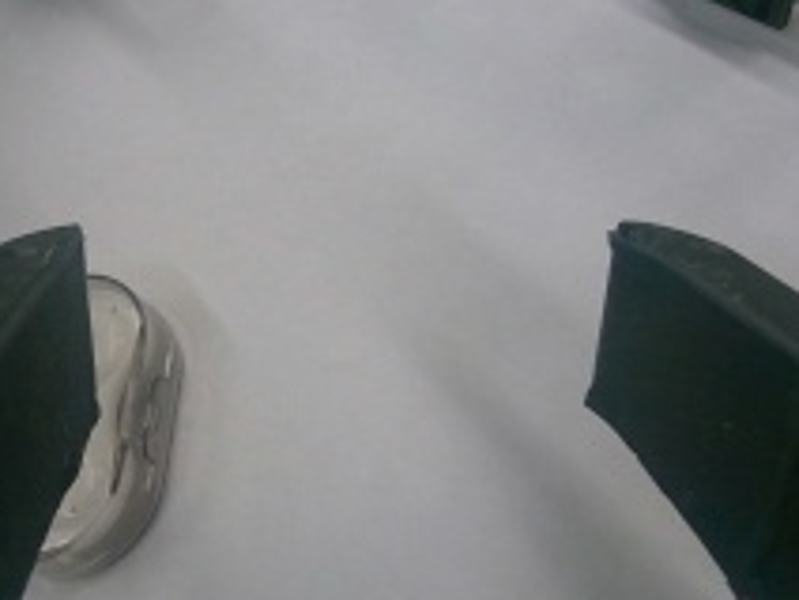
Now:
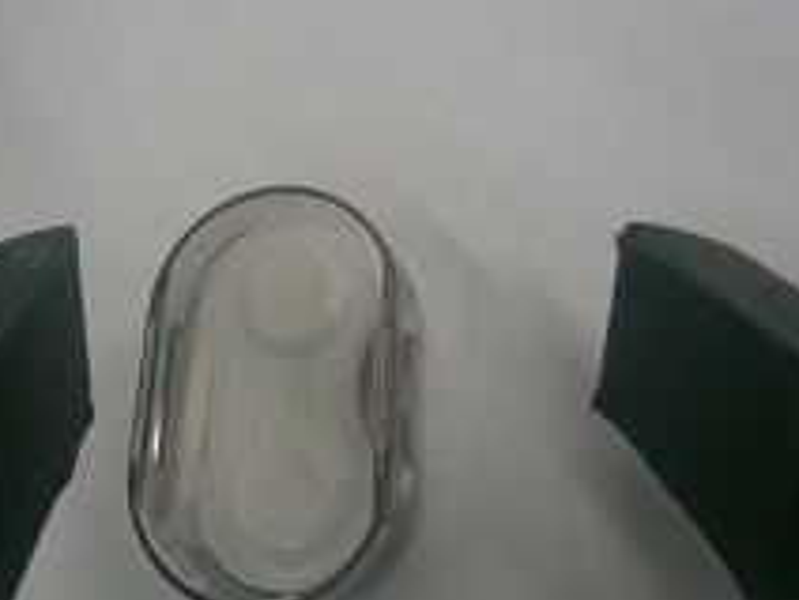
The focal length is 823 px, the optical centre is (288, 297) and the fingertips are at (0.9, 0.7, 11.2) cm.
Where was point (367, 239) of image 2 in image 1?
[131, 311]
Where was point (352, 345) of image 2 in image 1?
[118, 379]
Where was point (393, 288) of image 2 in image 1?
[143, 345]
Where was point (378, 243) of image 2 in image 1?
[143, 312]
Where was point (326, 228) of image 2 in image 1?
[111, 301]
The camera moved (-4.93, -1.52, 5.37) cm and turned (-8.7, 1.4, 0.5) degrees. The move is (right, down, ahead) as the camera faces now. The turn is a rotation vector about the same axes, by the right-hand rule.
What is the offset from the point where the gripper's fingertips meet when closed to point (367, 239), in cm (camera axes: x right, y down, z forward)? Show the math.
In image 1: (131, 311)
Lens distortion: small
Without the rotation = (131, 311) rotated by (8.7, -1.4, -0.5) degrees = (108, 187)
Parallax in x = 108 - 367 = -259 px
Pixels from centre = 108 - 288 = -180 px
Depth = (focal length * move right - pixels from centre * move ahead) / parallax = (823 * (-4.93) - (-180) * 5.37) / (-259) = (-4057.39 - (-966.6)) / (-259) = -3090.79 / (-259) = 11.9 cm
Right of the camera = (x - centre x) * depth / focal length = (367 - 288) * 11.9 / 823 = 1.1 cm
Down from the camera = (y - centre y) * depth / focal length = (239 - 297) * 11.9 / 823 = -0.8 cm
Offset = (right, down, depth) - fingertips = (1.1, -0.8, 11.9) - (0.9, 0.7, 11.2) = (0.2, -1.5, 0.7) cm
If I closed now, would that point be between the fingertips? maybe
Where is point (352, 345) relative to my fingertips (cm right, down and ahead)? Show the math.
In image 1: (118, 379)
Lens distortion: small
Without the rotation = (118, 379) rotated by (8.7, -1.4, -0.5) degrees = (98, 255)
Parallax in x = 98 - 352 = -254 px
Pixels from centre = 98 - 288 = -190 px
Depth = (focal length * move right - pixels from centre * move ahead) / parallax = (823 * (-4.93) - (-190) * 5.37) / (-254) = (-4057.39 - (-1020.3)) / (-254) = -3037.09 / (-254) = 12.0 cm
Right of the camera = (x - centre x) * depth / focal length = (352 - 288) * 12.0 / 823 = 0.9 cm
Down from the camera = (y - centre y) * depth / focal length = (345 - 297) * 12.0 / 823 = 0.7 cm
Offset = (right, down, depth) - fingertips = (0.9, 0.7, 12.0) - (0.9, 0.7, 11.2) = (0.0, 0.0, 0.8) cm
If I closed now, would that point be between the fingertips? maybe
